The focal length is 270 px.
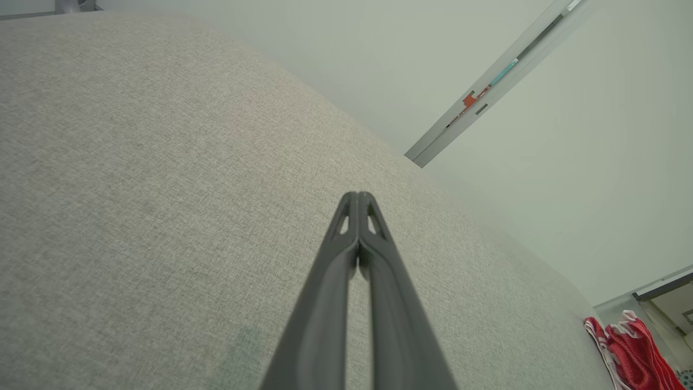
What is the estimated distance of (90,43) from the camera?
22.4cm

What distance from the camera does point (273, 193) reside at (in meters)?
0.223

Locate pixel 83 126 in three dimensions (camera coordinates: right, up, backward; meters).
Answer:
(-0.176, 0.040, -0.169)

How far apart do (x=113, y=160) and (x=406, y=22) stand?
0.635m

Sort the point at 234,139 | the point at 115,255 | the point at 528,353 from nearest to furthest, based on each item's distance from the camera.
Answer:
1. the point at 115,255
2. the point at 234,139
3. the point at 528,353

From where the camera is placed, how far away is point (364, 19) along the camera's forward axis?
2.010 feet

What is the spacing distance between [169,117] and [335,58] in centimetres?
54.2

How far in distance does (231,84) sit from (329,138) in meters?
0.127

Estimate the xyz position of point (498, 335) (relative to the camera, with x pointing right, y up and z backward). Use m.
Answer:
(0.162, -0.159, -0.274)

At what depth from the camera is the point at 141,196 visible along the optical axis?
164 mm

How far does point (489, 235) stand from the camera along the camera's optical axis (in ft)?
1.446

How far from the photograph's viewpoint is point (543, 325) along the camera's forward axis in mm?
346

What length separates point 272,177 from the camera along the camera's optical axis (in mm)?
233

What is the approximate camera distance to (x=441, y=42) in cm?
61.4

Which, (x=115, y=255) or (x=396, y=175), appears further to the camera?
(x=396, y=175)

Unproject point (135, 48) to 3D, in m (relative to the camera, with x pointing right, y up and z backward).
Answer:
(-0.206, 0.135, -0.251)

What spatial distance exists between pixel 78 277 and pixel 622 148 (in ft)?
3.411

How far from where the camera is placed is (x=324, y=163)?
0.290 meters

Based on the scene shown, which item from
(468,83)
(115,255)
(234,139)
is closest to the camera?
(115,255)

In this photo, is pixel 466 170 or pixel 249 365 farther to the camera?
pixel 466 170

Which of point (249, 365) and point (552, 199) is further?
point (552, 199)

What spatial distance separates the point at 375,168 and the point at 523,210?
28.12 inches

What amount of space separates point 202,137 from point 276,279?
0.437ft
